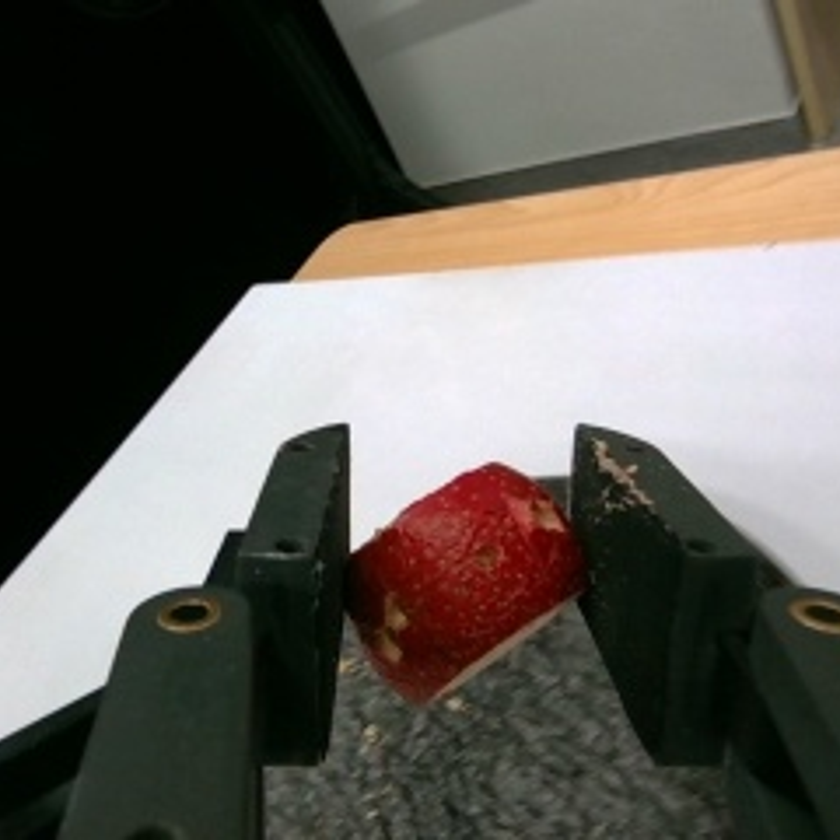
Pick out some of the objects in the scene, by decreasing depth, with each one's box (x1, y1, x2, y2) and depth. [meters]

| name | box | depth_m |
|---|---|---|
| white cabinet | [322, 0, 798, 186] | 1.580 |
| gray speckled plate | [266, 609, 732, 840] | 0.227 |

